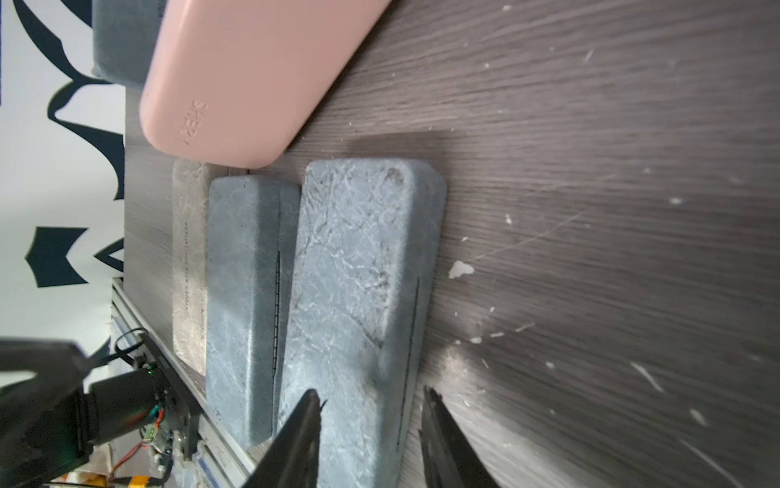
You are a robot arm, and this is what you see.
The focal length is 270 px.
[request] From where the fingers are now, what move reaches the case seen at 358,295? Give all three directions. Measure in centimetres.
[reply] 0.8 cm left / 2.1 cm up / 2.8 cm forward
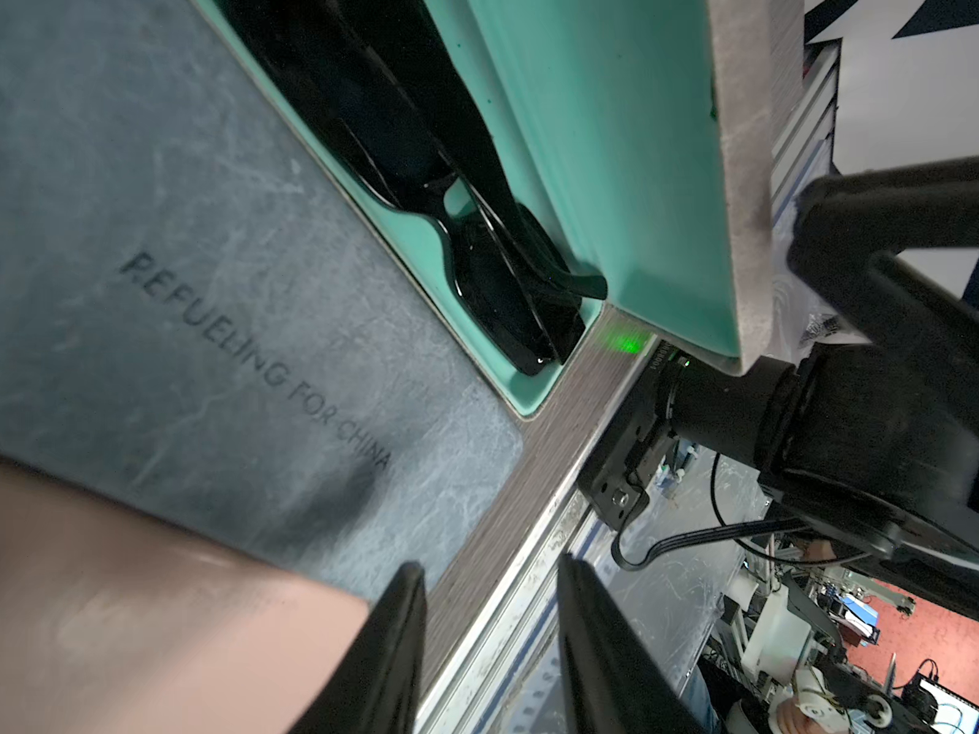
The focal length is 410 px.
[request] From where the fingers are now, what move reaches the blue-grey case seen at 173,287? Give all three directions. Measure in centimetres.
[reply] 5.1 cm left / 6.7 cm up / 0.2 cm forward
